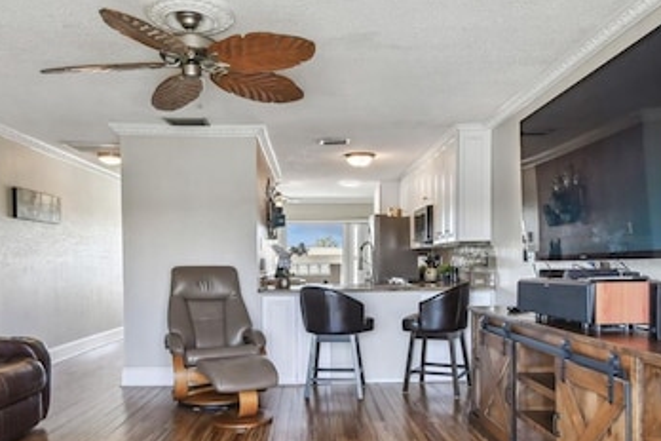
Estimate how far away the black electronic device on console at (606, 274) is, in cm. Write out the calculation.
Edges: (565, 273), (640, 273)
Actual span ≈ 35.4 cm
Apparent span = 640 - 565 = 75 px
Focal length ≈ 530 px
Distance from the camera = focal length × actual span / apparent span = 530 × 35.4 / 75 = 250.2 cm
